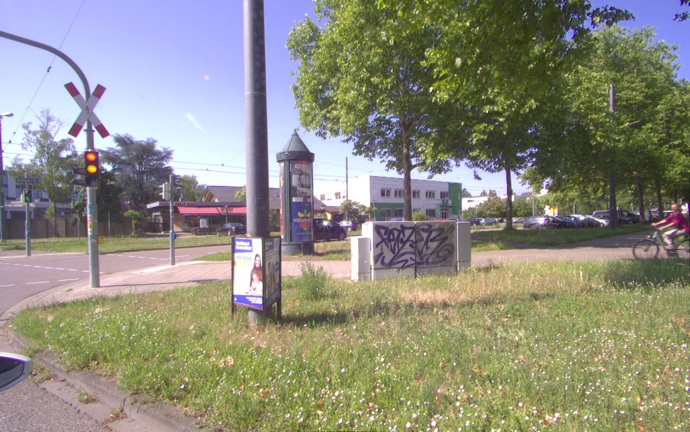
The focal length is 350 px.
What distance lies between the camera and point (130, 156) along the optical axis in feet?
213

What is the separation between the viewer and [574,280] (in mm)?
7000

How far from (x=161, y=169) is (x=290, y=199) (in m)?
61.6

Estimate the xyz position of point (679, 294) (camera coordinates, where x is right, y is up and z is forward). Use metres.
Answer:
(5.48, -1.14, 5.80)

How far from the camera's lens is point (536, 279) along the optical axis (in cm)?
763

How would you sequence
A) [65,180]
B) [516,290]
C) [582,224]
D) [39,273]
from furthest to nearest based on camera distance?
1. [65,180]
2. [582,224]
3. [39,273]
4. [516,290]

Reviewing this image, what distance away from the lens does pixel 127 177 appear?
6570 centimetres

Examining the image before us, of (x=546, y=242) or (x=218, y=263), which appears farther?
(x=546, y=242)

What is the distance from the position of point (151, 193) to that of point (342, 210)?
4235 cm

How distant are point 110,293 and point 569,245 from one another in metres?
19.0

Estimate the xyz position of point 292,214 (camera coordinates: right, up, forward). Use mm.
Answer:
(-2298, 337, 15358)

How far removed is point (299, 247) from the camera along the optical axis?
1536 centimetres

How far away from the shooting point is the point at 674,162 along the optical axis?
1013 inches

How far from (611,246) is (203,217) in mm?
45000

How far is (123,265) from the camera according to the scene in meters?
13.1

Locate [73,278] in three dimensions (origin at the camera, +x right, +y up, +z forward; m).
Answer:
(-7.65, -1.52, 9.92)

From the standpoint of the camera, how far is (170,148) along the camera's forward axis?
7043 centimetres

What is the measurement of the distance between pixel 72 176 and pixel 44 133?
16.6ft

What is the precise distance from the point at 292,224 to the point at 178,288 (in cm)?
839

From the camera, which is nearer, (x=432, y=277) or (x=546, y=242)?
(x=432, y=277)

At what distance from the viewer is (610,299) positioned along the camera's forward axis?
538cm

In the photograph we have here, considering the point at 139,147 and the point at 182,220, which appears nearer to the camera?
the point at 182,220

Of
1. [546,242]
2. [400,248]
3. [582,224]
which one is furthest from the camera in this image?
[582,224]
